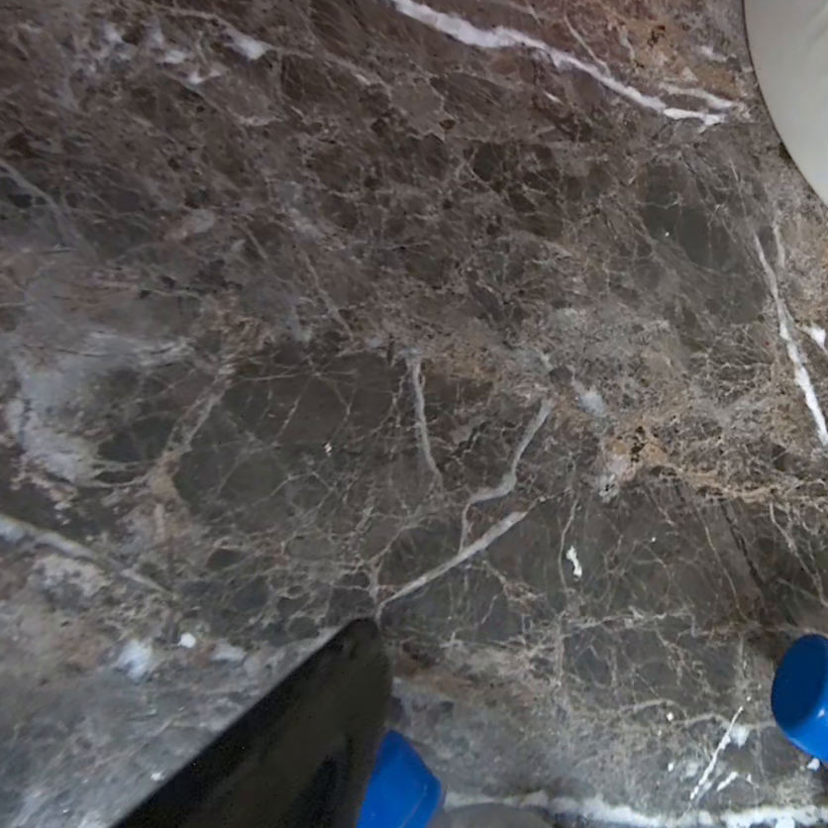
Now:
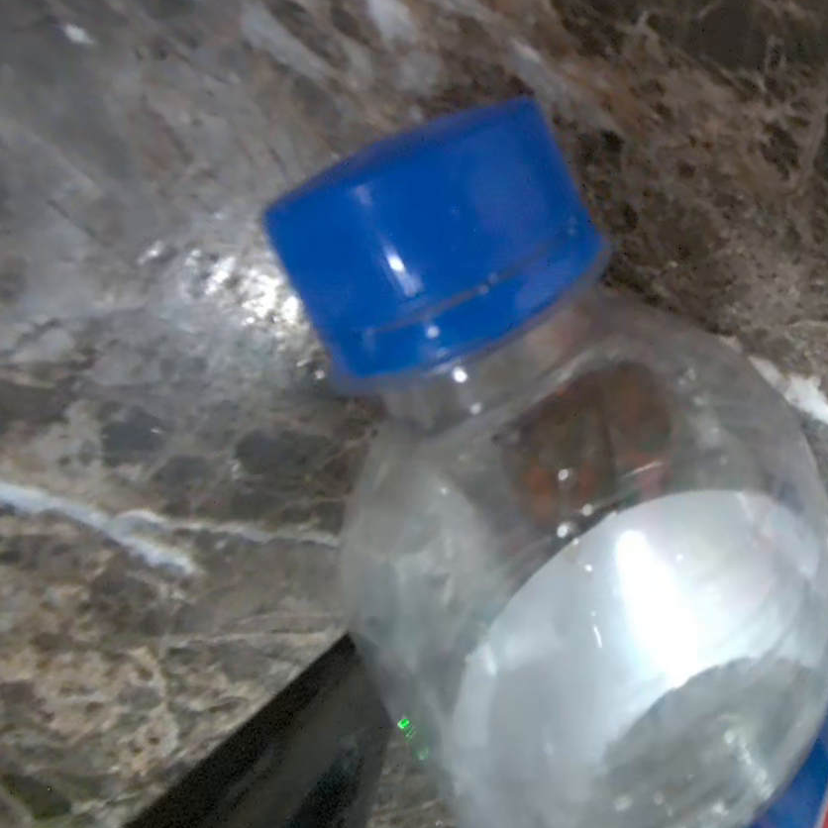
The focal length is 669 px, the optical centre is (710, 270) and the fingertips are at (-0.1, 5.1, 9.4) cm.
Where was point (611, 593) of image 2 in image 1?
out of view
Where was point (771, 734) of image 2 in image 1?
out of view
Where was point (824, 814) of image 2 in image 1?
out of view
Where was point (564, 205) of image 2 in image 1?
[422, 780]
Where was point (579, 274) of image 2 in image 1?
[434, 813]
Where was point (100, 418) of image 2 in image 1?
out of view
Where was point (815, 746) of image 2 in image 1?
out of view
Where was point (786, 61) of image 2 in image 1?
[533, 622]
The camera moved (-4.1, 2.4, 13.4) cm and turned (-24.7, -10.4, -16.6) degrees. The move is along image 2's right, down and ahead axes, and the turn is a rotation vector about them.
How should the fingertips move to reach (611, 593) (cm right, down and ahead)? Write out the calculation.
Match in image 1: out of view, so can't triangulate
Depth by eye ≈ 7.0 cm
Right of the camera ≈ -1.0 cm
Down from the camera ≈ 3.2 cm
From the fingertips = (right, down, depth) - fingertips = (-1.0, 3.2, 7.0) - (-0.1, 5.1, 9.4) = (-0.9, -1.9, -2.4) cm
Would closing now pinch that exact spot? no
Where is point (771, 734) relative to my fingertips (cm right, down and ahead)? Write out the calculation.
Match in image 1: out of view, so can't triangulate
Depth by eye ≈ 7.5 cm
Right of the camera ≈ 0.7 cm
Down from the camera ≈ 4.9 cm
From the fingertips = (right, down, depth) - fingertips = (0.7, 4.9, 7.5) - (-0.1, 5.1, 9.4) = (0.8, -0.2, -1.9) cm
Would closing now pinch that exact spot? maybe
